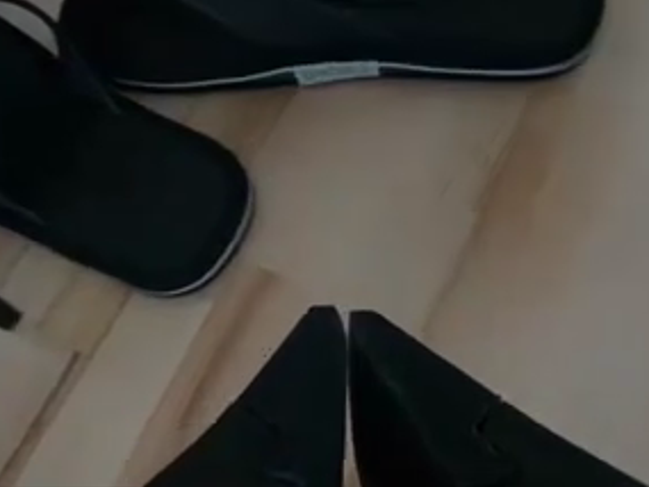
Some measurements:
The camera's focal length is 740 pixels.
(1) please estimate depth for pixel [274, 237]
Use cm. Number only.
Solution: 35.6
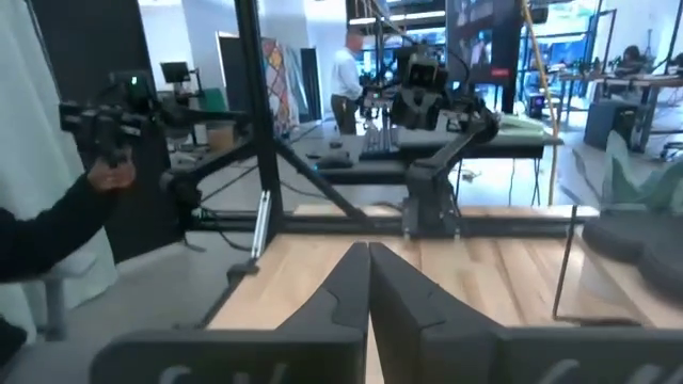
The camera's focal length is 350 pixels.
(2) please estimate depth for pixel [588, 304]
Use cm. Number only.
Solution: 53.0
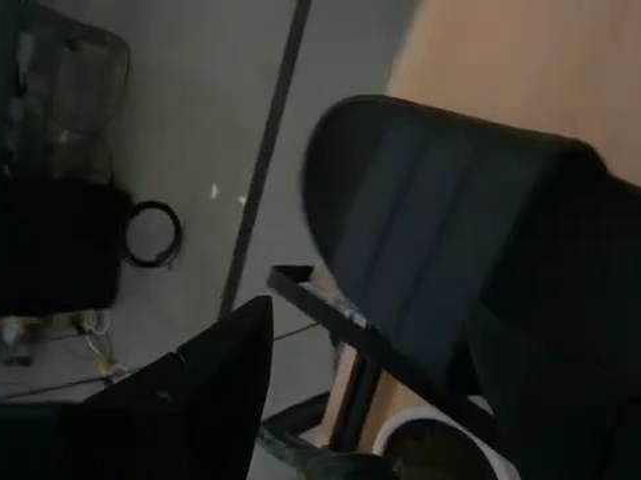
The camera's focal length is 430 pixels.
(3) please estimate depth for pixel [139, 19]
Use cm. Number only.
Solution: 218.5
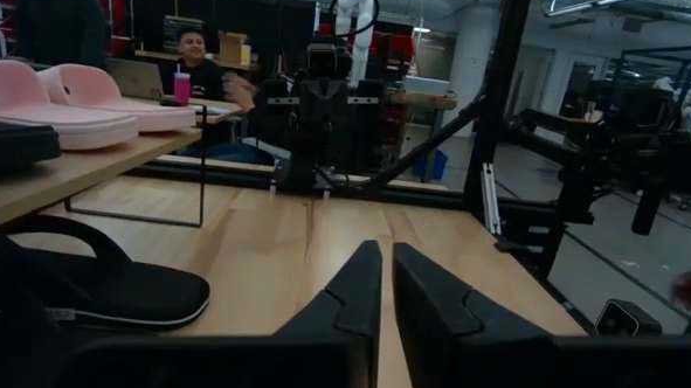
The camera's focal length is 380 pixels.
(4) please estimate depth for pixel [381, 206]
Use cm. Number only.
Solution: 76.3
